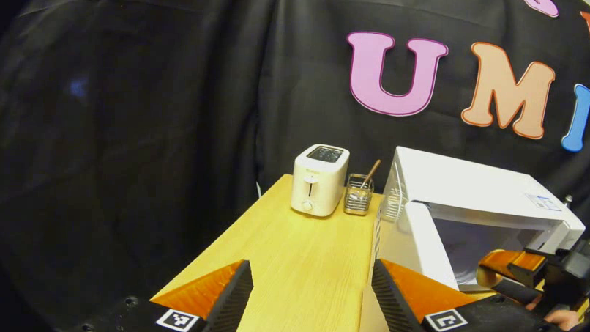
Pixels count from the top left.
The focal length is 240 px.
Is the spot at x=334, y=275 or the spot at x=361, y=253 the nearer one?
the spot at x=334, y=275
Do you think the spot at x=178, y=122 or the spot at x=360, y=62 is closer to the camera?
the spot at x=178, y=122
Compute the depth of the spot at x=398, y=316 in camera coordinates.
7.9 cm
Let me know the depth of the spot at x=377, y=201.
67.5 cm
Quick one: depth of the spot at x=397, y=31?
56.3 cm
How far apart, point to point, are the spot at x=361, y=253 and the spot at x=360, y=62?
62.4 cm
